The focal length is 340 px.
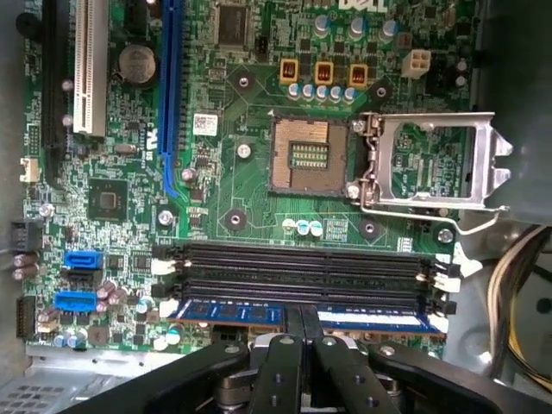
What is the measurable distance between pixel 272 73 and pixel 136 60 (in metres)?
0.072

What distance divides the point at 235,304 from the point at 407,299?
0.312 feet

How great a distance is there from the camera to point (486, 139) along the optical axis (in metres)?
0.164

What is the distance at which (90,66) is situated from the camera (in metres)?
0.169

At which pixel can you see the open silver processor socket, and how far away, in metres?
(423,159), 0.188 metres

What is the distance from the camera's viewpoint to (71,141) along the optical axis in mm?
185

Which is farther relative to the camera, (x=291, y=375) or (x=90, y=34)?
(x=90, y=34)

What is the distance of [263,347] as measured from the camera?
0.390 ft

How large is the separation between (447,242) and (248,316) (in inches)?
4.62

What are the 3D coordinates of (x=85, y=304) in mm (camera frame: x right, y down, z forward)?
(-107, 52, 190)

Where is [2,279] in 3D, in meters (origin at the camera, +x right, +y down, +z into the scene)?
(-0.147, 0.036, 0.180)

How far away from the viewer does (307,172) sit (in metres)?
0.187

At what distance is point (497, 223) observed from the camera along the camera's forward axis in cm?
20.0

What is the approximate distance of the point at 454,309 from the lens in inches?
6.97

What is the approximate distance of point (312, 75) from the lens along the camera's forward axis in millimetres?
181

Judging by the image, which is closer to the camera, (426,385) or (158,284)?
(426,385)

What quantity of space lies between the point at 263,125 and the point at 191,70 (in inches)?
1.93

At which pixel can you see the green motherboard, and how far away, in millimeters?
(242, 172), 188 millimeters

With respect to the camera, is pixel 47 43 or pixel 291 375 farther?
pixel 47 43
